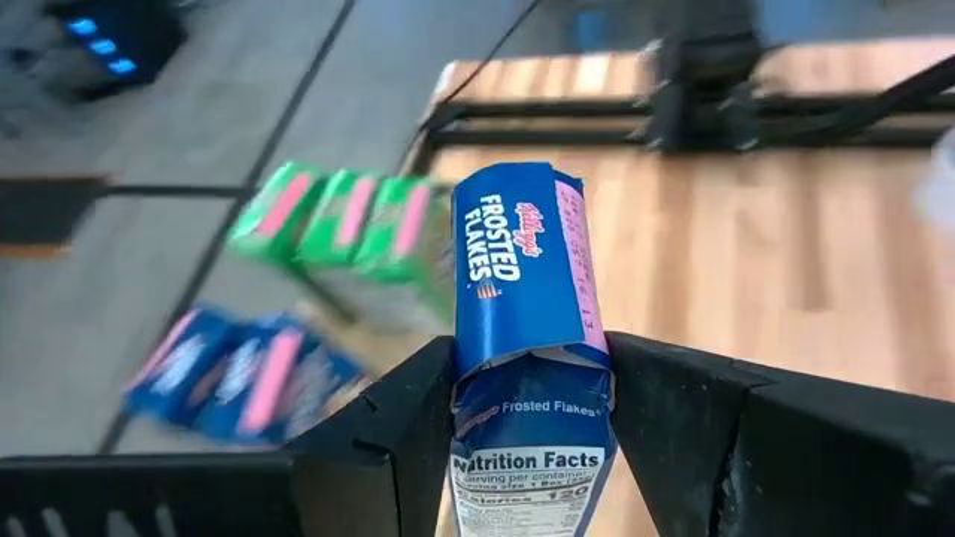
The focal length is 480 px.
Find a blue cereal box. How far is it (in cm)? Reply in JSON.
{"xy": [534, 442], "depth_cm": 9.7}
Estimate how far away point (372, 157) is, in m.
2.01
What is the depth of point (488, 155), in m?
0.70
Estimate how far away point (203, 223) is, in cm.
211.3
